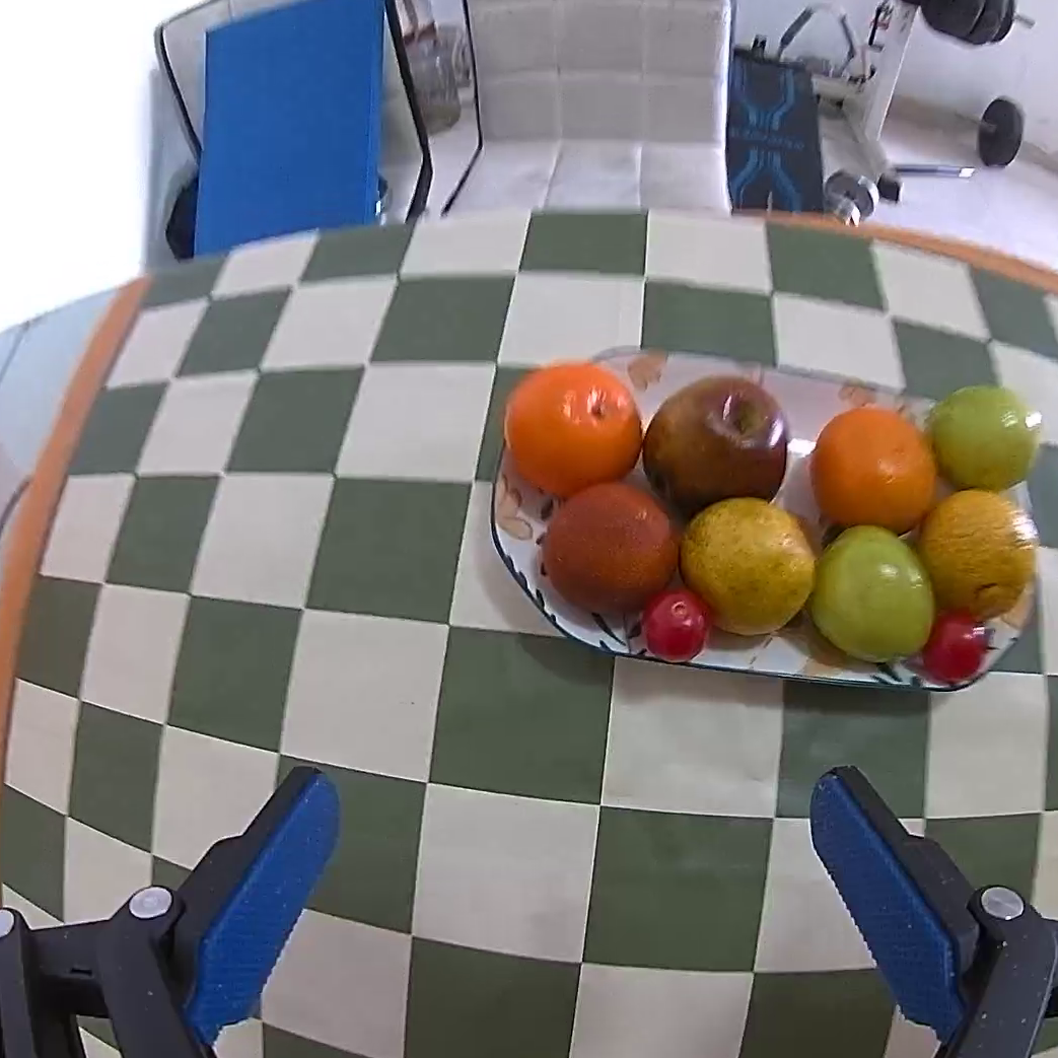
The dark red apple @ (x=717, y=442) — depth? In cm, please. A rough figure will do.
24cm
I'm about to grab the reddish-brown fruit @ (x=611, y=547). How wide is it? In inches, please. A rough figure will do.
2in
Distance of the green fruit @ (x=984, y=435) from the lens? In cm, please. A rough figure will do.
24cm
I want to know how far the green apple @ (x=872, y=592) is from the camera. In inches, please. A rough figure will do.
9in
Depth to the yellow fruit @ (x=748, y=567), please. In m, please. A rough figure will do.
0.23m
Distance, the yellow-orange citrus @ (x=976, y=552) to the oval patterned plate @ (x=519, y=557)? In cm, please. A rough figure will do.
20cm
